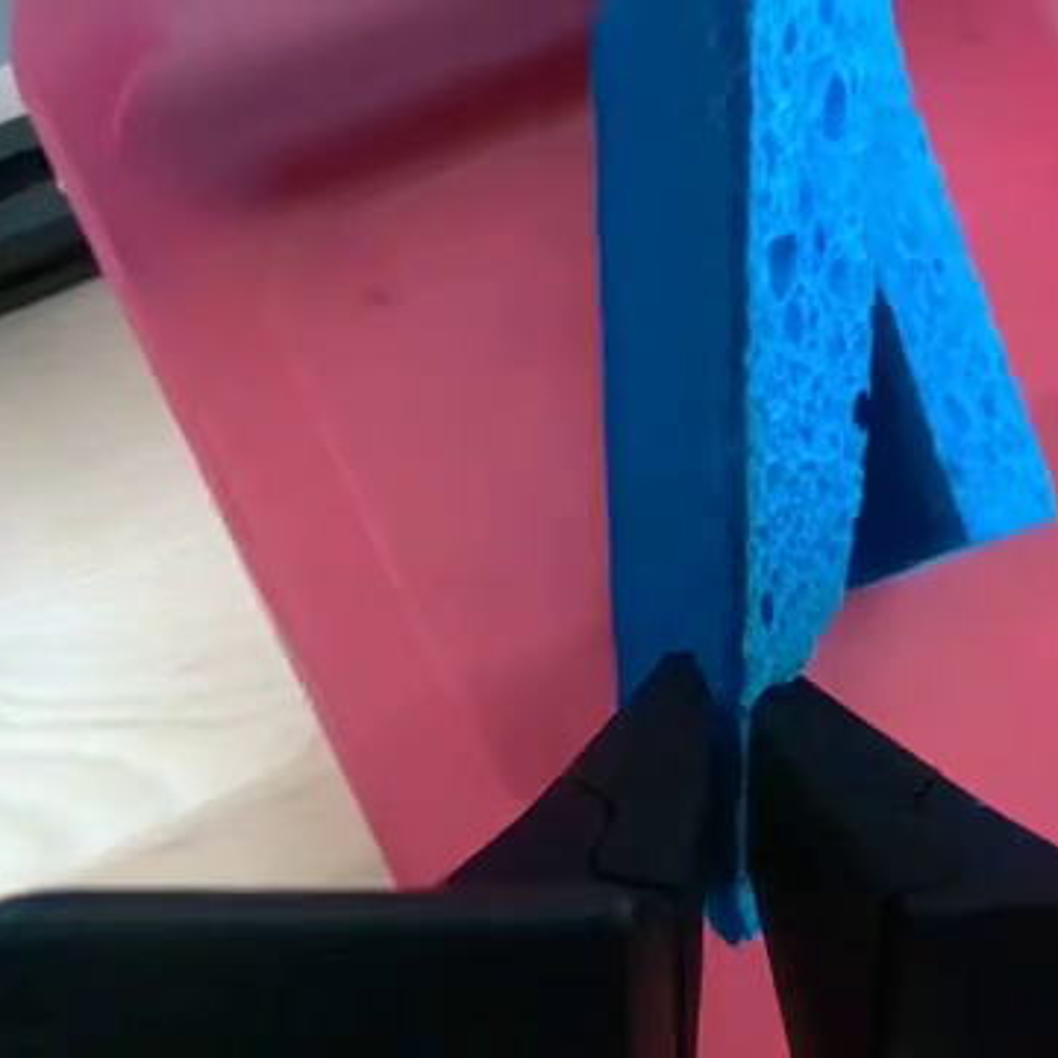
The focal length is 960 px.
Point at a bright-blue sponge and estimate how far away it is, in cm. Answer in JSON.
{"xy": [824, 456], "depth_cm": 9.6}
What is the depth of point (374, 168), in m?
0.175
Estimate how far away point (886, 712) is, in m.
0.169
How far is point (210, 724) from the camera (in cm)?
16.1
